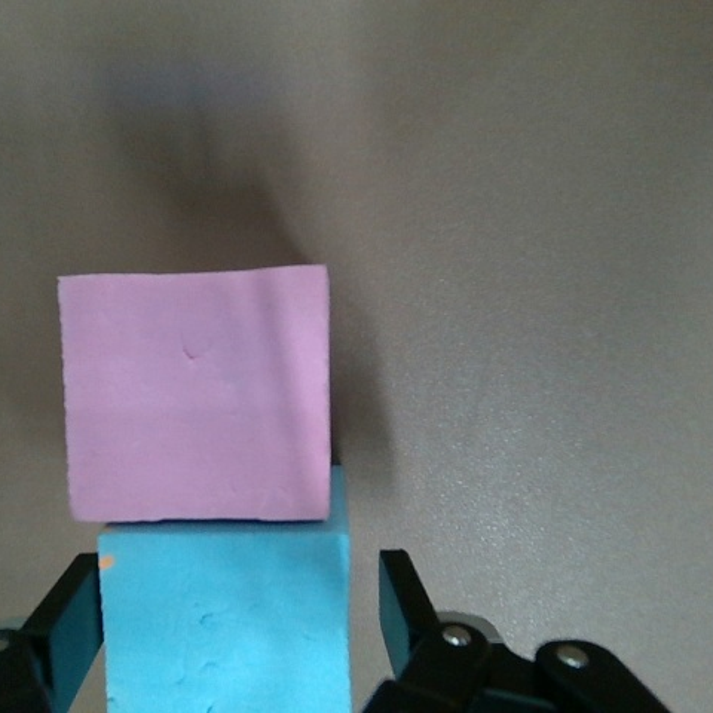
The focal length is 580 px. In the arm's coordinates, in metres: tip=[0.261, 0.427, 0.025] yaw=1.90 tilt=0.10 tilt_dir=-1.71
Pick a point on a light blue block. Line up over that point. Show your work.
Light blue block: at (228, 626)
Where the gripper would land: (243, 568)
Error right in the image ≈ 0.000 m
Error up in the image ≈ 0.000 m
Image right, in the arm's axes = (cos(yaw), sin(yaw)) = (cos(1.90), sin(1.90)) = (-0.323, 0.946)
Image up, in the arm's axes = (-sin(yaw), cos(yaw)) = (-0.946, -0.323)
Move = error right · image right + error up · image up = 0.000 · (-0.323, 0.946) + 0.000 · (-0.946, -0.323) = (0.000, 0.000) m
Goal = tip + move = (0.261, 0.427) + (0.000, 0.000) = (0.261, 0.427) m
Distance to move = √(0.000² + 0.000²) = 0.000 m
Lined up before the move (within 0.02 m)? 0.000 < 0.02, so yes
